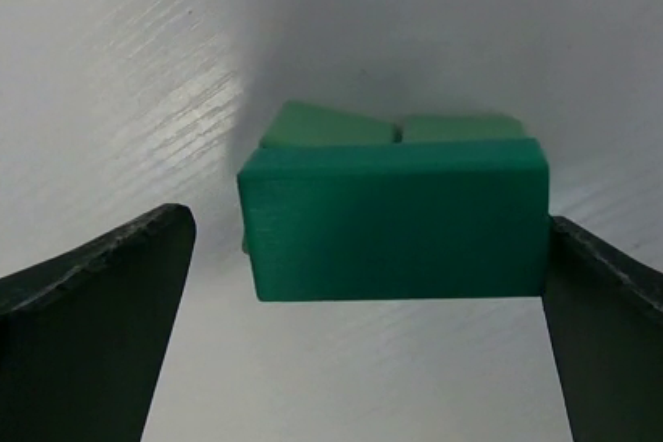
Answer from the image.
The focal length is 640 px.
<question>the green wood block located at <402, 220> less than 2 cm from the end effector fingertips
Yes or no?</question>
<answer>no</answer>
